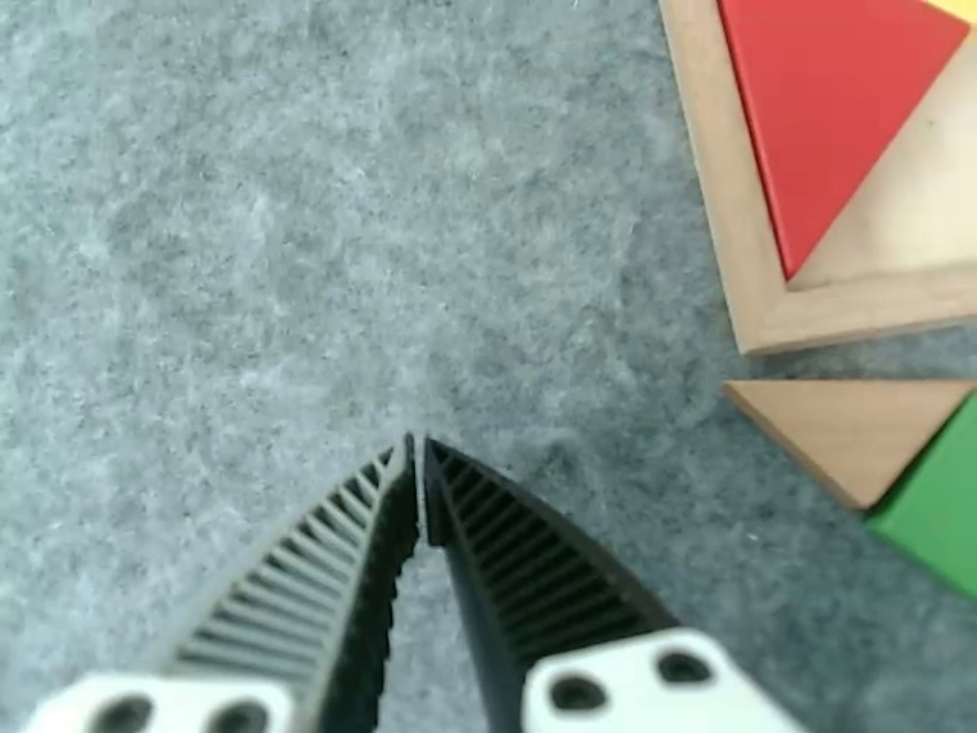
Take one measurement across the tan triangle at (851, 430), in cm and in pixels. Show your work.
Physical size: about 2.4 cm
Edge pixels: (851, 381), (851, 506)
Size in pixels = 506 - 381 = 125 px
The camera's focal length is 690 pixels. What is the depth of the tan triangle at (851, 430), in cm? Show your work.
Distance from the camera = focal length * physical size / size in pixels = 690 * 2.4 / 125 = 13.2 cm
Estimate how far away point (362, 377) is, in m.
0.15
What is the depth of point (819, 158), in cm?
13.5
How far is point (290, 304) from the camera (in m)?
0.15
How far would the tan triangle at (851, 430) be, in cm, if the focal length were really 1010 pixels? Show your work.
Distance from the camera = focal length * physical size / size in pixels = 1010 * 2.4 / 125 = 19.4 cm
